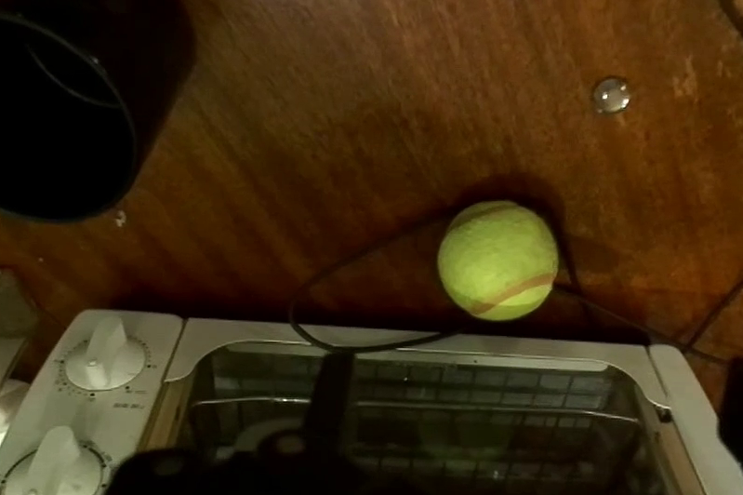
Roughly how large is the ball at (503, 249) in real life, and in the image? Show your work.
Actual span ~ 6.1 cm
Edge pixels: (474, 315), (523, 207)
Span in pixels = sqrt((523 - 474)**2 + (315 - 207)**2) = 119 px
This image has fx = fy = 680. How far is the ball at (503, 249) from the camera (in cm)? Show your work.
Distance from the camera = focal length * actual span / span in pixels = 680 * 6.1 / 119 = 34.9 cm
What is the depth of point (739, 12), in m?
0.32
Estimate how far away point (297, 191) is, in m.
0.37
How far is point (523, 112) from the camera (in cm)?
34.5
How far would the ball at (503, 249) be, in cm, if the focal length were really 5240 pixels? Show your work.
Distance from the camera = focal length * actual span / span in pixels = 5240 * 6.1 / 119 = 268.6 cm
